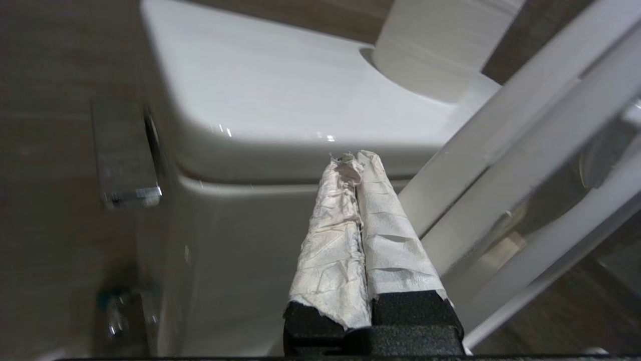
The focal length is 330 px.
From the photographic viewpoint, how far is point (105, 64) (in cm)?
37.4

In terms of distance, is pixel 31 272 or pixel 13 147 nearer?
pixel 13 147

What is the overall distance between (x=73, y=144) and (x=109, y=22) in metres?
0.162

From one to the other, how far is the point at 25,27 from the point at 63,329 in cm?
52.5

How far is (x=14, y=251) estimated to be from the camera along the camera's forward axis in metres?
0.462

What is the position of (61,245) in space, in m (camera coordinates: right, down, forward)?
(-0.403, 0.097, 0.495)

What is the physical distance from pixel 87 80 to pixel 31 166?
0.447 ft

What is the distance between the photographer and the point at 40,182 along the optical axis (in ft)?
1.371

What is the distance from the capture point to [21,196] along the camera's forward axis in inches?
16.39

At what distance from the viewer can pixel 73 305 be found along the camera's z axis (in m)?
0.578

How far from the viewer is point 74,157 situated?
0.420 meters

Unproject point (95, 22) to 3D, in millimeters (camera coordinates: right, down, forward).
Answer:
(-242, -170, 344)

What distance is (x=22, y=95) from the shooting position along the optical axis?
1.147 feet

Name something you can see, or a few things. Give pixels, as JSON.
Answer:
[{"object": "tank", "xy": [281, 101]}]

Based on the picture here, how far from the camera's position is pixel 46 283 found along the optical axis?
52.5cm

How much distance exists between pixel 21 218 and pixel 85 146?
0.140 metres

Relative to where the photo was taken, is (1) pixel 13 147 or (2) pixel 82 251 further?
(2) pixel 82 251
